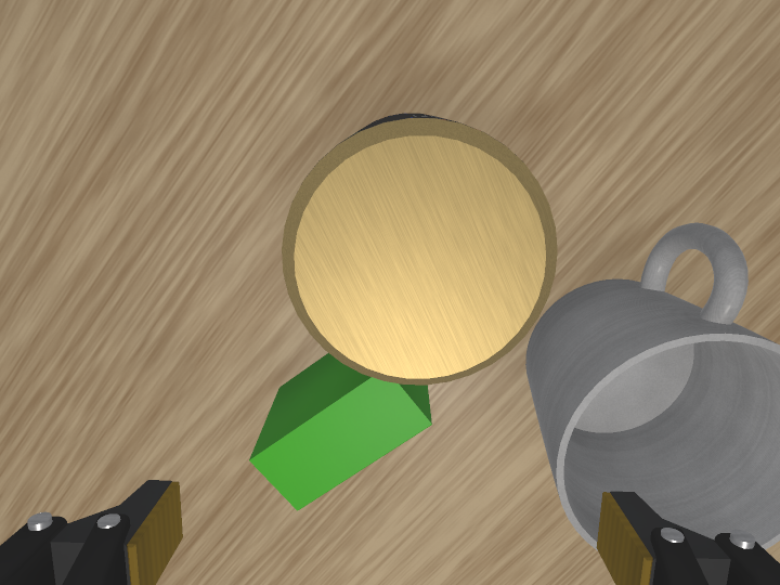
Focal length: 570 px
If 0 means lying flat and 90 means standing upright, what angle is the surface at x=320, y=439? 0 degrees
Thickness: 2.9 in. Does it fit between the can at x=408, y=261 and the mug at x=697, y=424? No
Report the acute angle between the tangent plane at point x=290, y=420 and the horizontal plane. 90 degrees
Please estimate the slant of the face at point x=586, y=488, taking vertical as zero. 5 degrees
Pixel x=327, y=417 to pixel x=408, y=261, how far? 3.7 in
